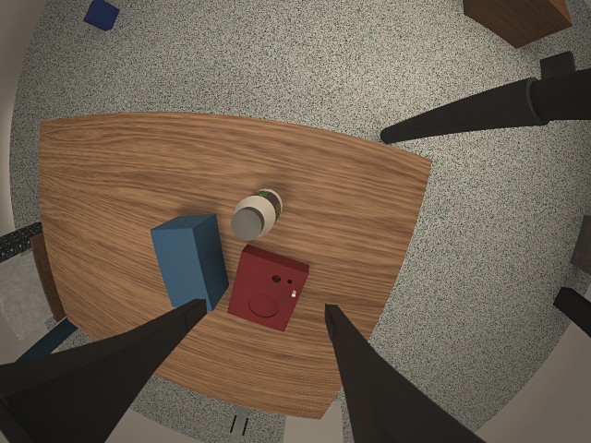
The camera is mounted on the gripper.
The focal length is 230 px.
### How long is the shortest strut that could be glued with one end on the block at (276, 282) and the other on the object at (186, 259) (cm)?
1

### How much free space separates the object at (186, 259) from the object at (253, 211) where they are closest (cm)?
5

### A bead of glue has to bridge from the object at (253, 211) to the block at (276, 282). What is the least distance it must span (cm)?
4

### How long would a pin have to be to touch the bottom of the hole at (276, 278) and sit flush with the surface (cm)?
1

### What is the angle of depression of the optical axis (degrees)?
74

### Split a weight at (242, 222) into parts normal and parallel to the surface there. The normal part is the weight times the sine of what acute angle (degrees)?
90

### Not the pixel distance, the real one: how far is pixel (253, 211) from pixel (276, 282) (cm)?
13

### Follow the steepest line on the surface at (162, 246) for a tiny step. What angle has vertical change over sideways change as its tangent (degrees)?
0

